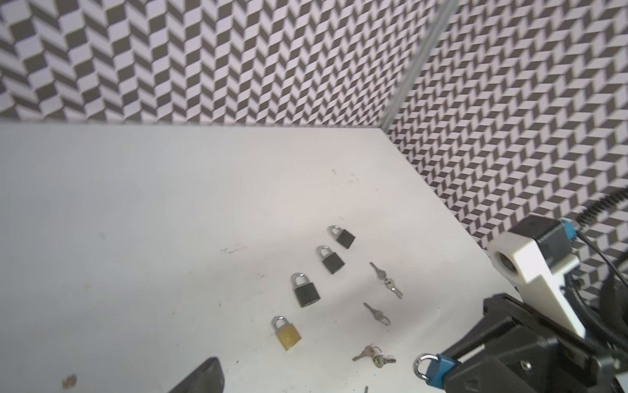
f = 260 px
From where the camera sits, does the spot at pixel (60,301) lie nearer than the spot at pixel (208,140)? Answer yes or no.
Answer:
yes
depth of the spot at pixel (608,20)
Answer:
467 mm
Along the viewing direction, how far away is the spot at pixel (207,54)?
Answer:
535 mm
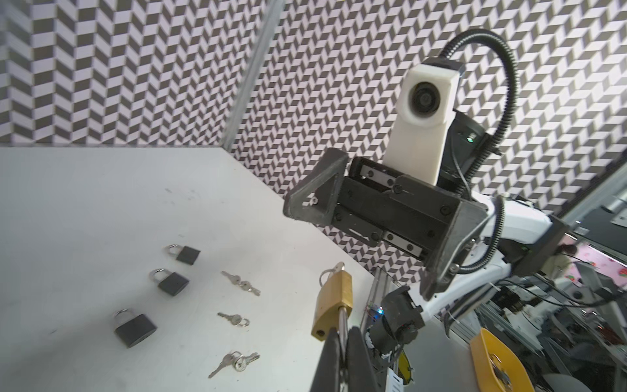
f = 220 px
From where the camera sits, does the spot at pixel (301,119) lie nearer than the spot at pixel (371,347)? Answer yes or no.
Answer:
no
depth of the spot at pixel (85,312)
Answer:
280 mm
Along the viewing direction, how far away is the spot at pixel (82,276)?
Answer:
304 mm
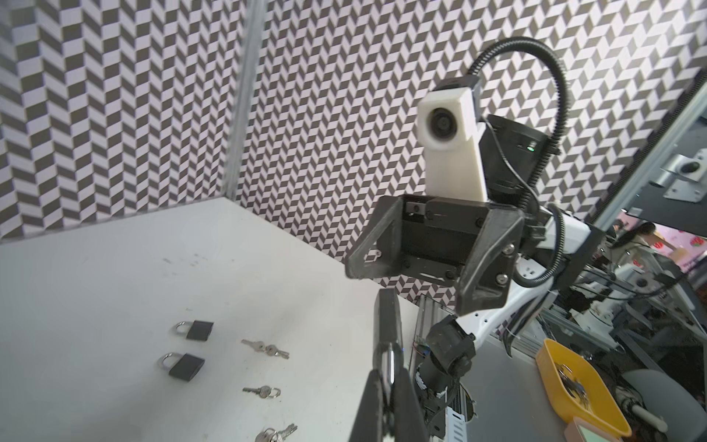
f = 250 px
From where the camera sits, does the spot at pixel (263,377) lie nearer than the spot at pixel (332,242)? Answer yes or no.
Answer:
yes
depth of the spot at pixel (370,227)
Answer:
180 mm
Along the viewing direction, how far away is the spot at pixel (271,41)?
Answer:
676 mm
